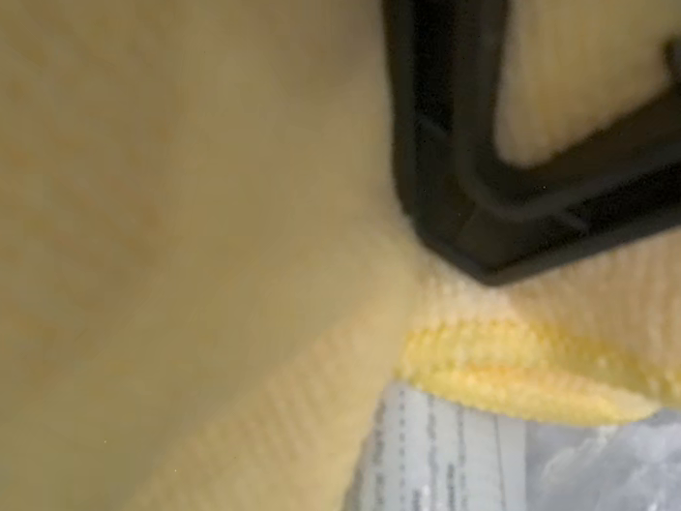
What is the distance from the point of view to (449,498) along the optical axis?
0.083m

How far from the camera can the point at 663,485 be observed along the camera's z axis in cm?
10.2

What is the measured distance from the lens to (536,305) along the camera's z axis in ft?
0.255

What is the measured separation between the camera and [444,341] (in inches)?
3.23

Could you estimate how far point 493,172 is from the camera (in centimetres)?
6.6

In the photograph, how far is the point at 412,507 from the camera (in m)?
0.082
